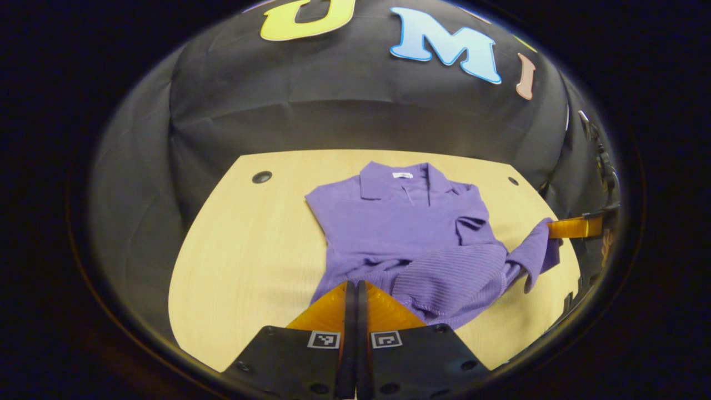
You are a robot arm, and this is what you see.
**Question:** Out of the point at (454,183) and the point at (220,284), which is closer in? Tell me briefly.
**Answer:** Pretty sure it's the point at (220,284).

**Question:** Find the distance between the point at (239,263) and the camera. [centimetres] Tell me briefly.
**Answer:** 25.1 centimetres.

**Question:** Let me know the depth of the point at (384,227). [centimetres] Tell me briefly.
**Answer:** Around 31.2 centimetres.

